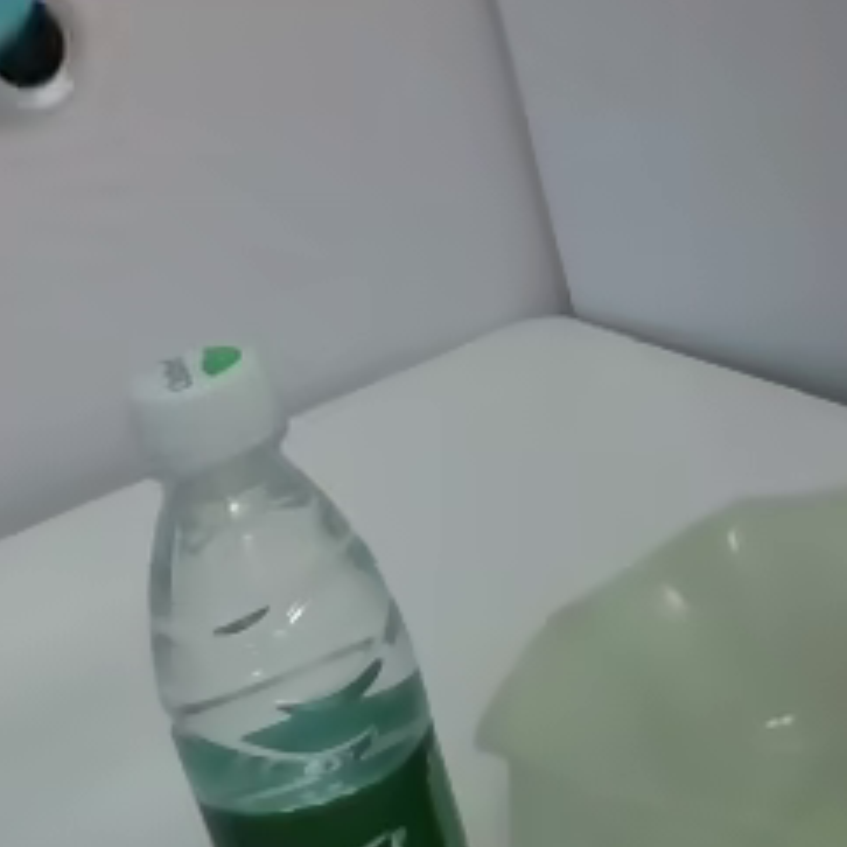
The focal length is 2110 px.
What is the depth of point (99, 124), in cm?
89.2
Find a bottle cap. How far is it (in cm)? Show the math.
Pixel: (208, 407)
Edge pixels: (140, 435), (268, 378)
Size in the image = sqrt((268 - 140)^2 + (435 - 378)^2) = 140 px
Actual size ≈ 3.0 cm
Distance = focal length * actual size / size in the image = 2110 * 3.0 / 140 = 45.2 cm
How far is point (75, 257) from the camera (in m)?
0.909
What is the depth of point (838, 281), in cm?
80.4
